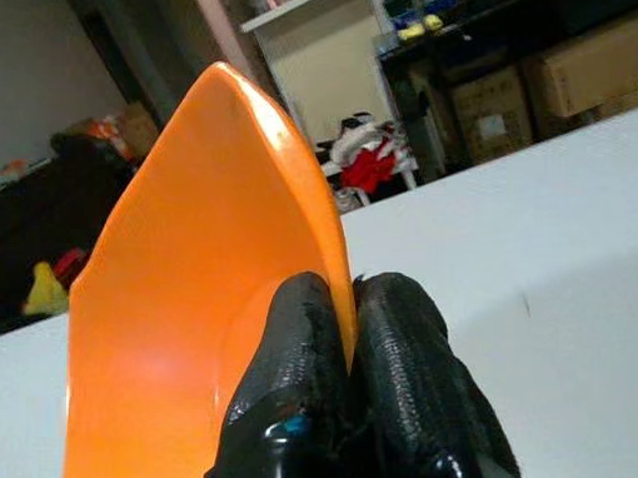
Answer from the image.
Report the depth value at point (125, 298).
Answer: 8.1 in
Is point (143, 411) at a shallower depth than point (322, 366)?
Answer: no
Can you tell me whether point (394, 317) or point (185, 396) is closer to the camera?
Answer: point (394, 317)
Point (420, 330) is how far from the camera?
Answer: 2.8 in
